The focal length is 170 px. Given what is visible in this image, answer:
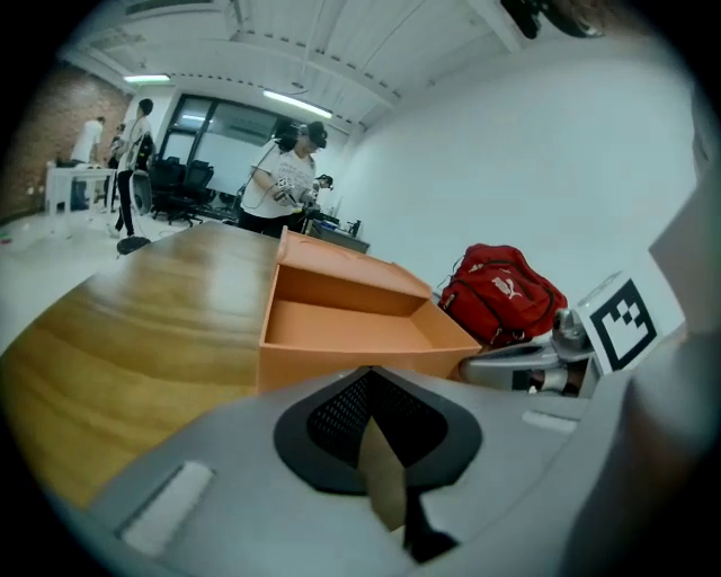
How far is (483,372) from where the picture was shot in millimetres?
142

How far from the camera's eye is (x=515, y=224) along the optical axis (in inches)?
21.50

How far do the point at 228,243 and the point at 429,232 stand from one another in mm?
980

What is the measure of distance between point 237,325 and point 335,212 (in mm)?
2695

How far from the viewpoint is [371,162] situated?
1.870 metres

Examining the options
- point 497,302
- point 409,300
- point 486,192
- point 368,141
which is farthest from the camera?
point 368,141

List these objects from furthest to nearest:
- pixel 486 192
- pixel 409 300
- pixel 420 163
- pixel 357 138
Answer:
pixel 357 138 > pixel 420 163 > pixel 486 192 > pixel 409 300

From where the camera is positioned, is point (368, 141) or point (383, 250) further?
point (368, 141)

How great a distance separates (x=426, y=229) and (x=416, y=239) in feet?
0.302

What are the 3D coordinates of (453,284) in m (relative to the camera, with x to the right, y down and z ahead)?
(0.284, -0.005, 0.500)

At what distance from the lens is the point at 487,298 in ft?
1.283

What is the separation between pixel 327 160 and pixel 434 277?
3288 millimetres

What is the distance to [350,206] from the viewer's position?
81.16 inches

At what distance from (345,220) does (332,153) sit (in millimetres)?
1908

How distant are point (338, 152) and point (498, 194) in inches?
130.96

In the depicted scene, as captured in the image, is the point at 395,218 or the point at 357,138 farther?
the point at 357,138

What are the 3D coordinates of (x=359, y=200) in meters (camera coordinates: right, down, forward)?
(-0.041, -1.022, 1.885)

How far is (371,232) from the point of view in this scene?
1522 mm

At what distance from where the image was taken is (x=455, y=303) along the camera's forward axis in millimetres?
458

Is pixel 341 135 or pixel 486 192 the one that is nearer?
pixel 486 192

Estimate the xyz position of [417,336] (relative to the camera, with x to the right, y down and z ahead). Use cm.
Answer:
(8.4, 7.9, 25.3)

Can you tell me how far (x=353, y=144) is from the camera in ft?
8.782

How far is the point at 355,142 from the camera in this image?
266.2cm
